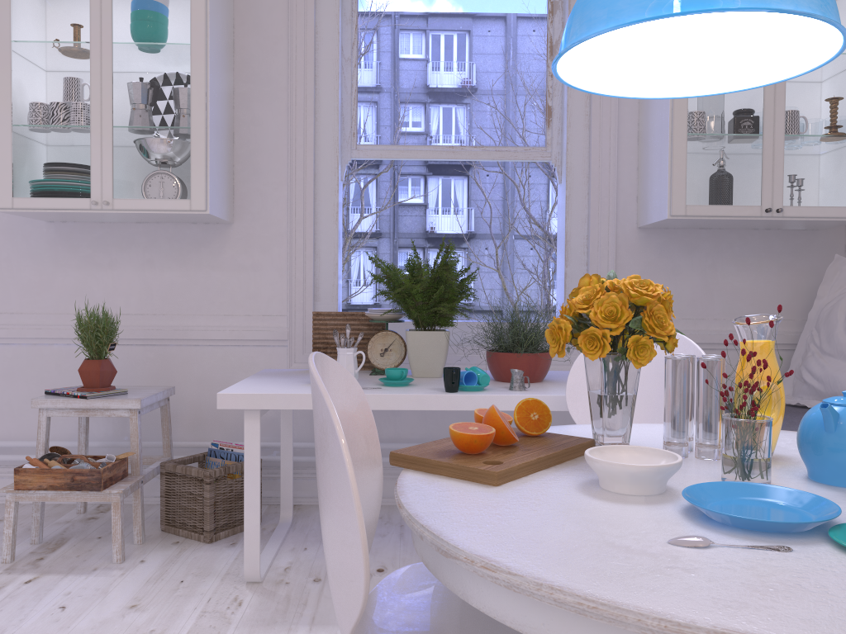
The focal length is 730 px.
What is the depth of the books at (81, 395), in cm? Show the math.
Endpoints: (45, 394), (126, 394)
Real span ≈ 31.2 cm
Apparent span = 126 - 45 = 81 px
Distance from the camera = focal length * real span / apparent span = 730 * 31.2 / 81 = 281.2 cm
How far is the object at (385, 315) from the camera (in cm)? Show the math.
Endpoints: (365, 314), (405, 314)
Real span ≈ 15.7 cm
Apparent span = 405 - 365 = 40 px
Distance from the camera = focal length * real span / apparent span = 730 * 15.7 / 40 = 286.5 cm
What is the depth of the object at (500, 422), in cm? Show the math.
Endpoints: (451, 436), (551, 414)
Real span ≈ 19.1 cm
Apparent span = sqrt((551 - 451)^2 + (436 - 414)^2) = 102 px
Distance from the camera = focal length * real span / apparent span = 730 * 19.1 / 102 = 136.7 cm
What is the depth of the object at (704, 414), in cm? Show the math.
Endpoints: (687, 355), (685, 457)
Real span ≈ 19.3 cm
Apparent span = sqrt((687 - 685)^2 + (457 - 355)^2) = 102 px
Distance from the camera = focal length * real span / apparent span = 730 * 19.3 / 102 = 138.1 cm
